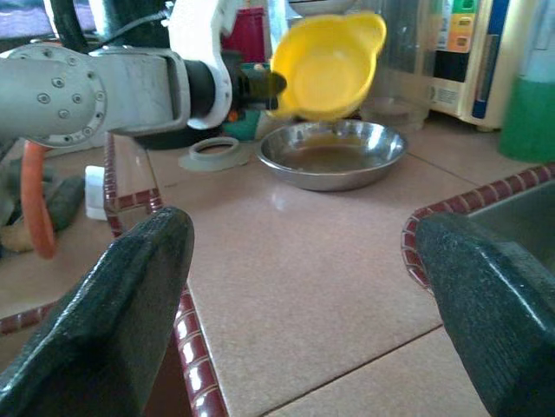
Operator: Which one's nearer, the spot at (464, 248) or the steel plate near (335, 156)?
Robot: The spot at (464, 248), by the look of it.
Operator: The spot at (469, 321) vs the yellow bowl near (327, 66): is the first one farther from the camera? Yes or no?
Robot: No
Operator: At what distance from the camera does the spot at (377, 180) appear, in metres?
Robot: It's 0.343 metres away.
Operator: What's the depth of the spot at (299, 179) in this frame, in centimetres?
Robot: About 34.1 centimetres from the camera.
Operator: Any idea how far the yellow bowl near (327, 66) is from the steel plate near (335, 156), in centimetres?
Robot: Just about 10.7 centimetres.
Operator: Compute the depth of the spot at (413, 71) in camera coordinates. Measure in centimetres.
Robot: Estimated at 42.9 centimetres.
